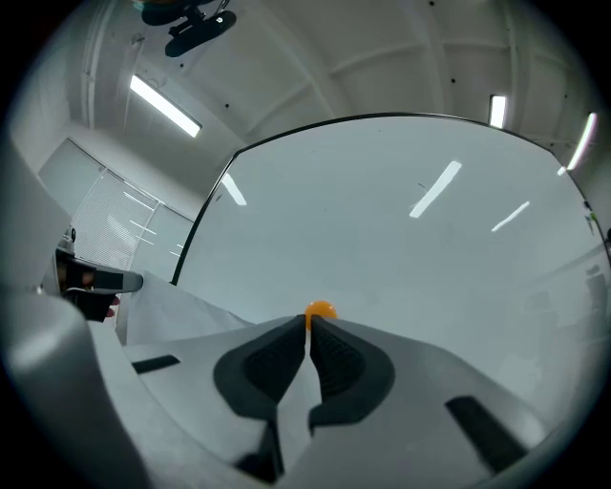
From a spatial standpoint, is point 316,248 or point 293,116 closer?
point 316,248

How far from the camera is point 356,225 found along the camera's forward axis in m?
0.150

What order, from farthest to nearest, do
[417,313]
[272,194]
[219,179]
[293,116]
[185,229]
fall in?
[185,229], [293,116], [219,179], [272,194], [417,313]

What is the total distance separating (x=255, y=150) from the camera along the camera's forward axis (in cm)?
35.0

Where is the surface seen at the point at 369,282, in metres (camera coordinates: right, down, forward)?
(0.056, 0.034, 0.120)

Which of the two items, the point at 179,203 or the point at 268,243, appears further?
the point at 179,203

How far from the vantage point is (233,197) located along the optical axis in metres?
0.266

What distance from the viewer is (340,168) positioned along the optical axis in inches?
7.89

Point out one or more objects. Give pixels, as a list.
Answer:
- orange magnet [320, 310]

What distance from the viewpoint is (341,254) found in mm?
141

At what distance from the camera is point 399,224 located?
5.25 inches

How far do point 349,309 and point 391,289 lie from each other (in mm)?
40

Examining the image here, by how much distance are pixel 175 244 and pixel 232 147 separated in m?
2.037

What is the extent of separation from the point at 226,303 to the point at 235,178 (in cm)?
28.2

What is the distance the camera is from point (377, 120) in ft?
0.797

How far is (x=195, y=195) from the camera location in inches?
96.56

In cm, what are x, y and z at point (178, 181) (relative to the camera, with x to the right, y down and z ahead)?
(-250.9, -121.0, 212.0)

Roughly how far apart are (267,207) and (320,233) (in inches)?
3.98
